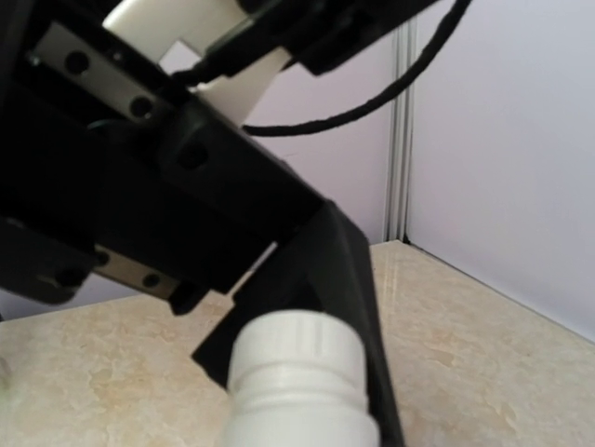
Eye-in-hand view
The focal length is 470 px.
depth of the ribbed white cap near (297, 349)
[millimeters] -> 91
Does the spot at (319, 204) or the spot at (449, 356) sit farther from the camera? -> spot at (449, 356)
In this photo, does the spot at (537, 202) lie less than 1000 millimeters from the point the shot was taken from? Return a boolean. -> True
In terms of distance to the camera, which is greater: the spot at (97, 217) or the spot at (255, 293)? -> spot at (255, 293)
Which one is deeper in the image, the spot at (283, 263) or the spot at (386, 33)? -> spot at (283, 263)
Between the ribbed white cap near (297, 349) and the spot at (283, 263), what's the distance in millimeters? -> 53
